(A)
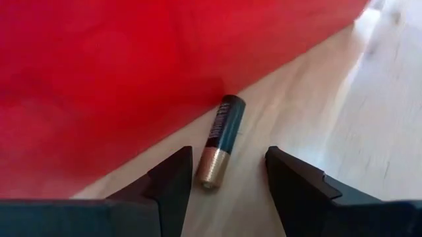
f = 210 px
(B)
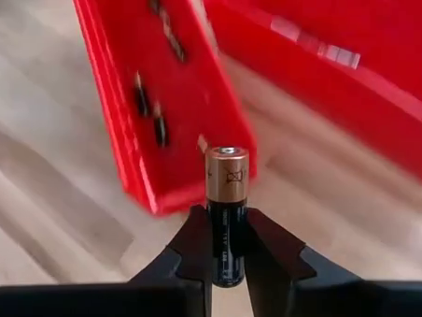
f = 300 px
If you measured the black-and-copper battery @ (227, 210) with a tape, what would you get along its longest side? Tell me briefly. About 0.04 m.
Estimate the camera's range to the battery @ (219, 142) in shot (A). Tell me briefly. Roughly 0.10 m.
